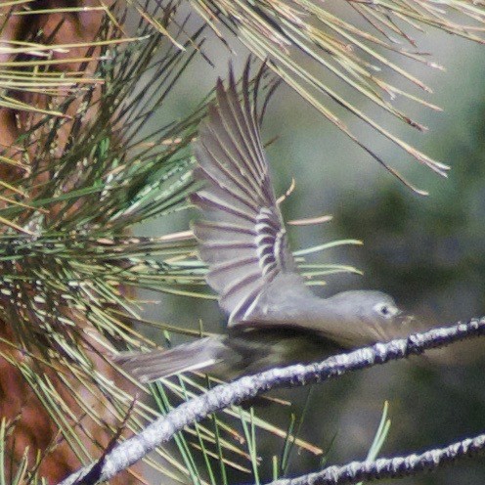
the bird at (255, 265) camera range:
67.5cm
